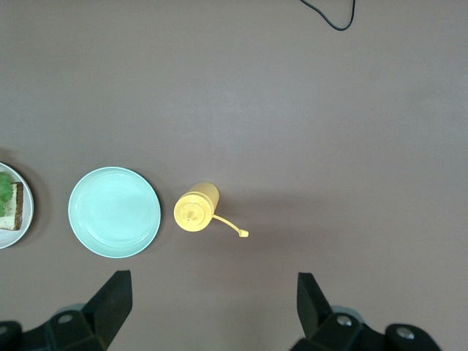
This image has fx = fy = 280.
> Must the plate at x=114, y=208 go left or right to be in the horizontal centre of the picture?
right
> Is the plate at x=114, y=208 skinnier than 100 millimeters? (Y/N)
N
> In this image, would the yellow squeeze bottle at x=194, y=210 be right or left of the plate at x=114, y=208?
right
